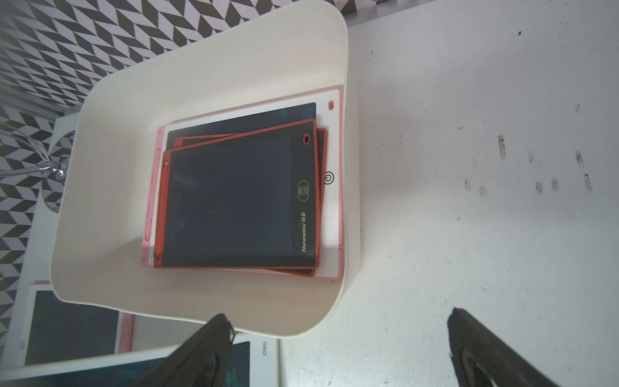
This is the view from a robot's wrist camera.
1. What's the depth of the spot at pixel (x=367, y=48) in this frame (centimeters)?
The spot at pixel (x=367, y=48) sits about 25.8cm away.
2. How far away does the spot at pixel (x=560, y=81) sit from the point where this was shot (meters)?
Its depth is about 0.193m.
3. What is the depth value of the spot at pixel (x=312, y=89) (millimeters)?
Maybe 257mm.
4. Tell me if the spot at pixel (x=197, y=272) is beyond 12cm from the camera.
yes
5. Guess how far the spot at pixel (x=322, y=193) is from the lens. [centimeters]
It's about 22.3cm away.
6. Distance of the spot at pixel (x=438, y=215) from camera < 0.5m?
yes
